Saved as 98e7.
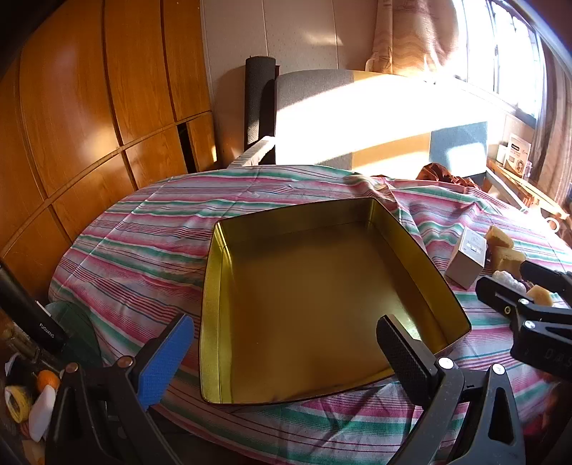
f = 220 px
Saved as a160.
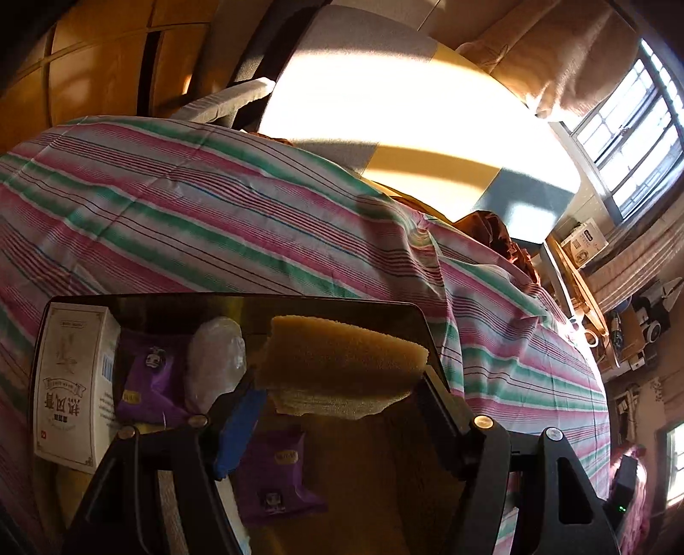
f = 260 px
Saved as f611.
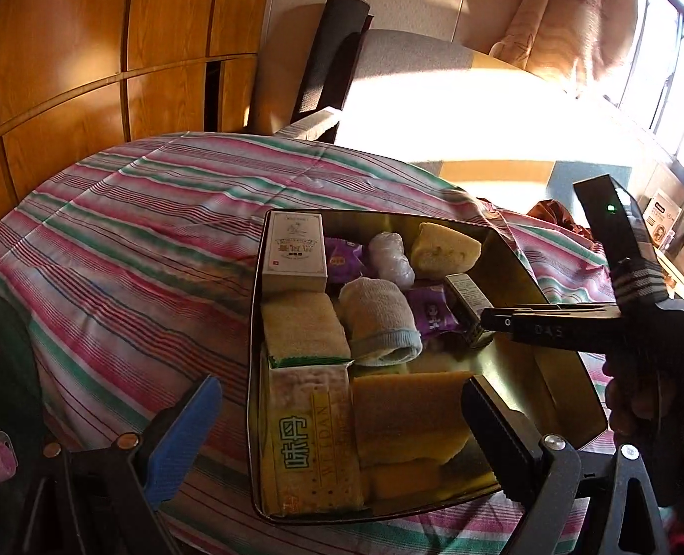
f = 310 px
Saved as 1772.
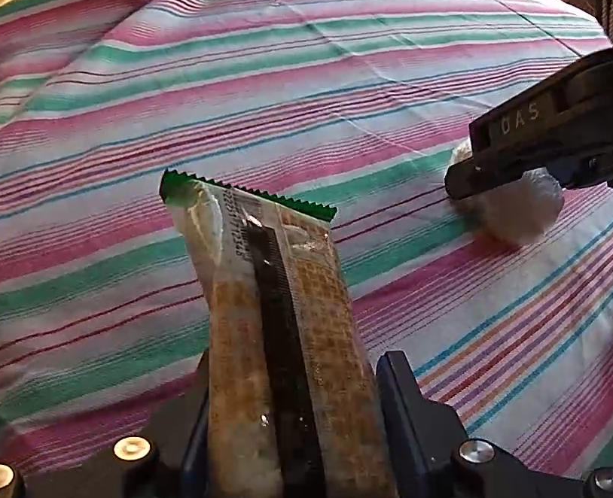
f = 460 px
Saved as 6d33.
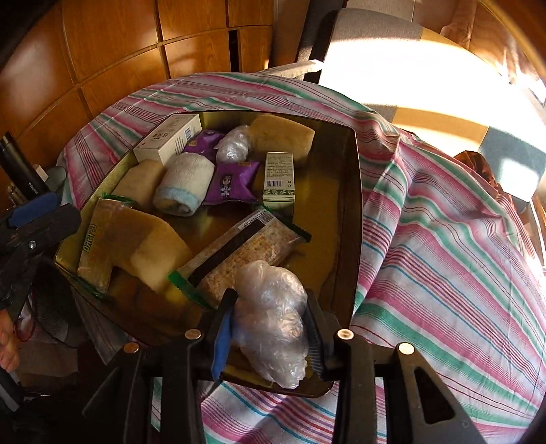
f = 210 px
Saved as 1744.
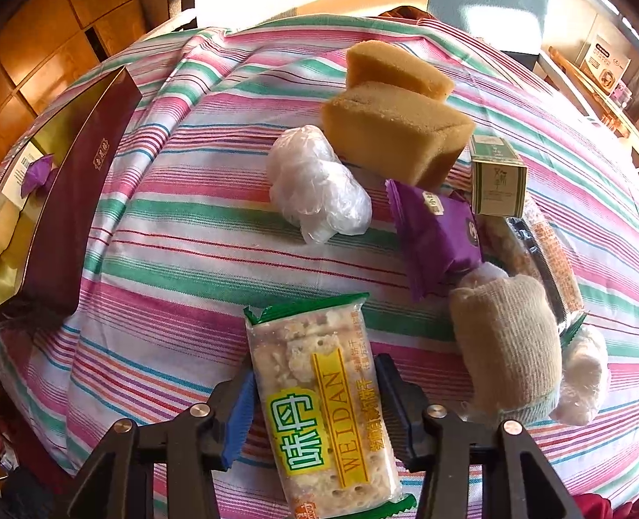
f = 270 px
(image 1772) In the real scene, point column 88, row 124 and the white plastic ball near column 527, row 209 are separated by 24.3 centimetres, point to point.
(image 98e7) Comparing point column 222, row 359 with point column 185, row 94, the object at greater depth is point column 185, row 94.
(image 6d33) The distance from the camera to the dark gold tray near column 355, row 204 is 17.0 centimetres.
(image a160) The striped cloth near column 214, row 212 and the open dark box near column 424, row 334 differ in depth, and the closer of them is the open dark box.
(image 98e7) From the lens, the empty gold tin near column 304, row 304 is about 27.1 centimetres away.
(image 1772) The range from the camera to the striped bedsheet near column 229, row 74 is 29.3 centimetres.
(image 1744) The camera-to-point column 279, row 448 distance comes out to 8.6 centimetres.
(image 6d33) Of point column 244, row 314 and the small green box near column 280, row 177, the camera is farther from the small green box near column 280, row 177.
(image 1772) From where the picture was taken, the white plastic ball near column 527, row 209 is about 21.2 centimetres away.
